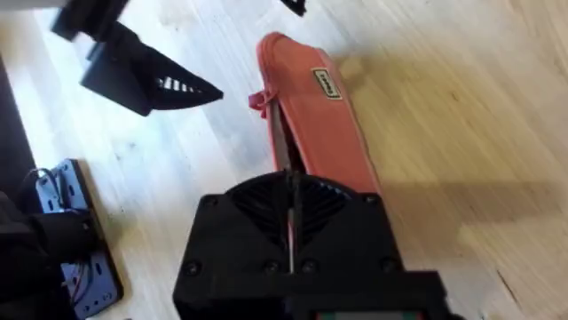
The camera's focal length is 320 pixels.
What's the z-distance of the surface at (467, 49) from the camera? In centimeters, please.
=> 31.4 centimetres
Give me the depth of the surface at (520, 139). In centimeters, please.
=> 29.1 centimetres
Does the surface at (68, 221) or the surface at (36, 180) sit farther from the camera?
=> The surface at (36, 180)
